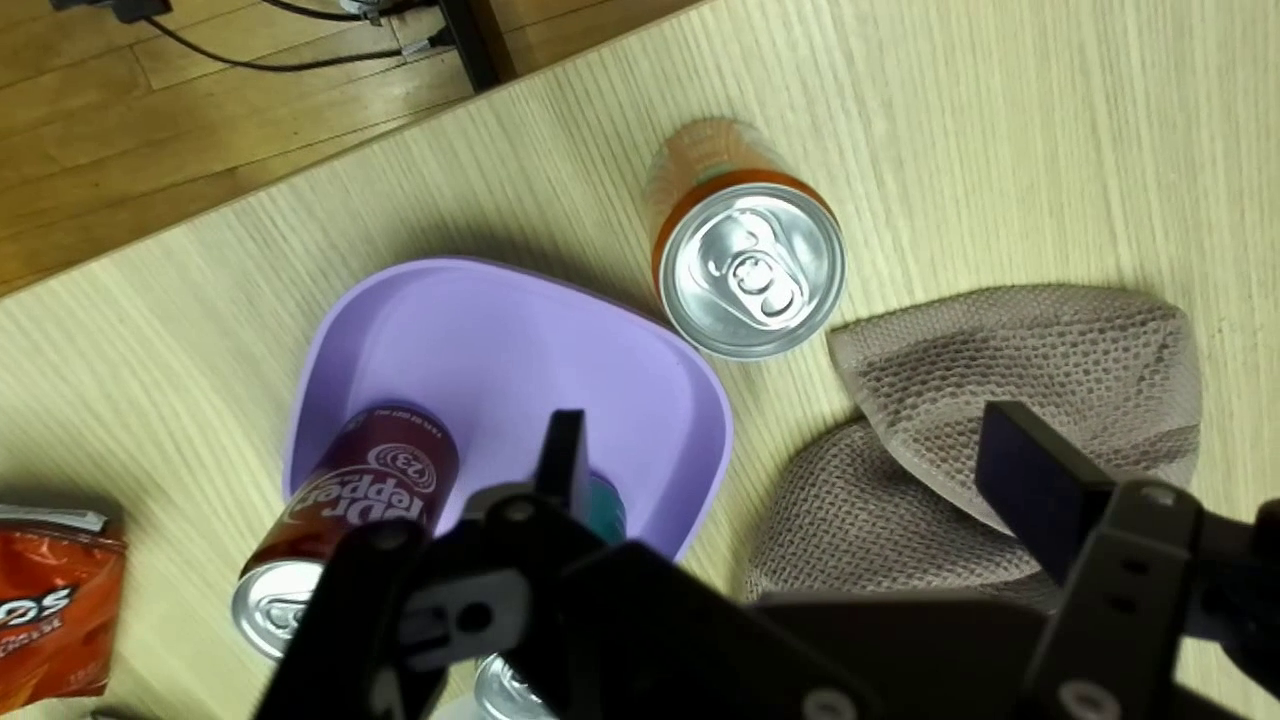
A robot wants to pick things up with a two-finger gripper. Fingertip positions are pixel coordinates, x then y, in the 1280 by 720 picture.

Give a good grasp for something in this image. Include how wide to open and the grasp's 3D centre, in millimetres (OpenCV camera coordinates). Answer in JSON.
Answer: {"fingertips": [[630, 294], [850, 186]], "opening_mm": 77, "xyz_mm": [29, -35, 234]}

